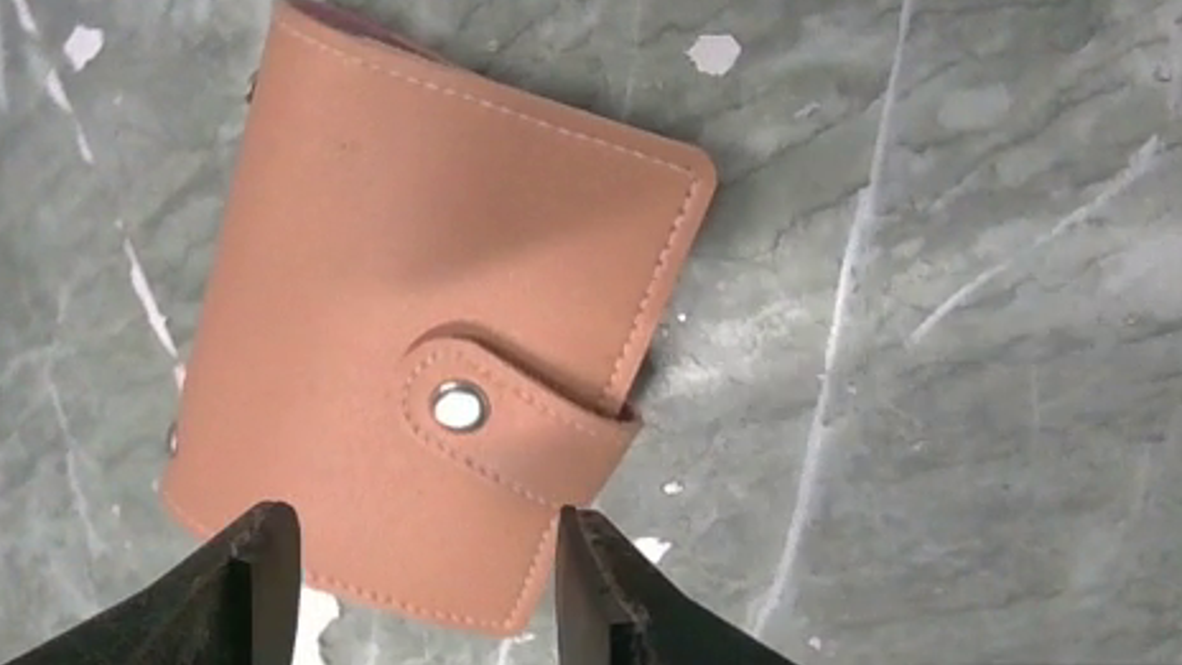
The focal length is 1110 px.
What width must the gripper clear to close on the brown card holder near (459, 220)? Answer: 0.076 m
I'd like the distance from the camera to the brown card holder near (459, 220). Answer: 0.177 m
